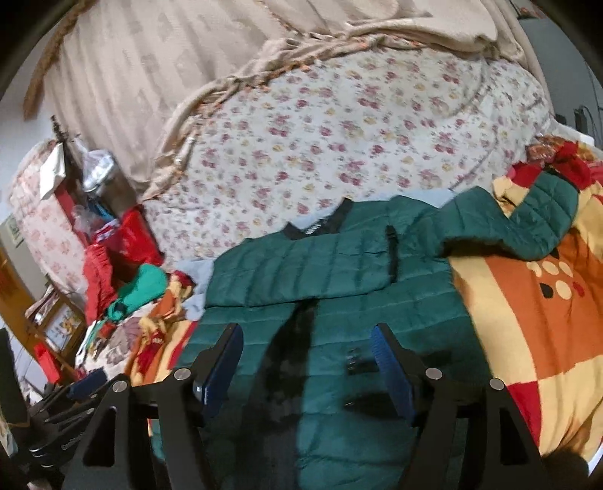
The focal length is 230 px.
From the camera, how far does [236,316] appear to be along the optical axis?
0.390 m

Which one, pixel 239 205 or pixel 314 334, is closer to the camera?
pixel 314 334

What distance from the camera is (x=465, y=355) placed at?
6.89 inches

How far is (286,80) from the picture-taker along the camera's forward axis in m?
0.490

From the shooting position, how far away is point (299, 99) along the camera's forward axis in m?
0.499

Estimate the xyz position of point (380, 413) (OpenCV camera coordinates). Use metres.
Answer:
(0.070, 0.133, 0.174)

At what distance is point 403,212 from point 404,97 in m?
0.341

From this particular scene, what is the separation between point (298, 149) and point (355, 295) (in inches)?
16.55

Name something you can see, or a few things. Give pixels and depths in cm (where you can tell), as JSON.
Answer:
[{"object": "jacket", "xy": [396, 302], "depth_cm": 27.4}, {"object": "collar", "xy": [320, 226], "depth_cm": 47.3}, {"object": "orange blanket", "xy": [528, 302]}, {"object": "unfolded sleeve", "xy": [528, 230]}]

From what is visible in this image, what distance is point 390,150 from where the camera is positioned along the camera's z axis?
483 millimetres

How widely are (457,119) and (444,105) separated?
0.159 feet

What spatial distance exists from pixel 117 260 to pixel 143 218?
0.815 ft

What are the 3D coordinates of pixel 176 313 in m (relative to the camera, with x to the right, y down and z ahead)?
(-0.356, 0.128, 0.571)

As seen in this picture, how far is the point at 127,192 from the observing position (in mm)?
1040

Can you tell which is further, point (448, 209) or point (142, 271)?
point (142, 271)

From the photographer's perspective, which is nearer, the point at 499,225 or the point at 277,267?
the point at 499,225

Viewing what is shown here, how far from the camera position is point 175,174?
66.2cm

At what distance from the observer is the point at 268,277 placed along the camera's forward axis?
394mm
